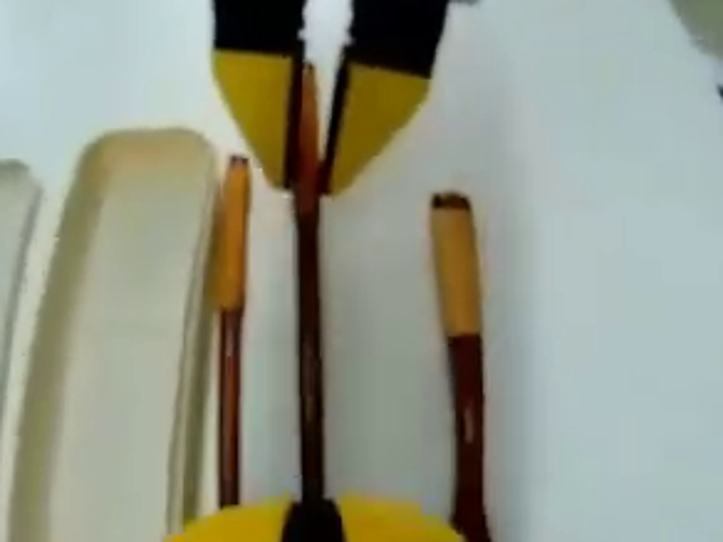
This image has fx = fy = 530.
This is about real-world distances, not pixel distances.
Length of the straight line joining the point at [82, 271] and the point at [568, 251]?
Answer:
It comes to 0.176 metres.
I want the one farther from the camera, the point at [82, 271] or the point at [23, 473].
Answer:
Probably the point at [82, 271].
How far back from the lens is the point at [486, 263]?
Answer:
I'd say 0.177 metres.
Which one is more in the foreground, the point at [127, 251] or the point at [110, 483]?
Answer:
The point at [110, 483] is closest.
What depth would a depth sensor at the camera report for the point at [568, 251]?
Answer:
0.182 metres.
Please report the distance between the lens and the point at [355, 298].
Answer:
Around 0.169 metres.
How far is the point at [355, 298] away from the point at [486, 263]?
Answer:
About 0.048 metres, straight-line.
